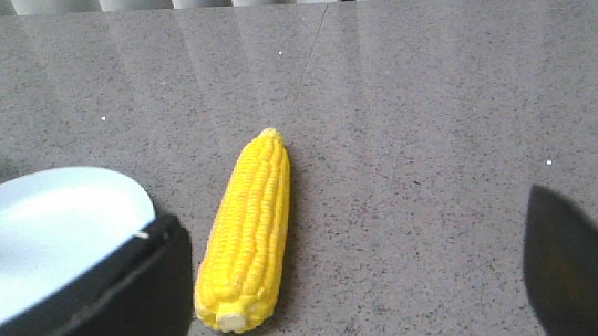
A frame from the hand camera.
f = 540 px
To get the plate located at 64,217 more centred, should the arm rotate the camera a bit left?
Yes
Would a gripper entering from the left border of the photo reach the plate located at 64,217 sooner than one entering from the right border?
Yes
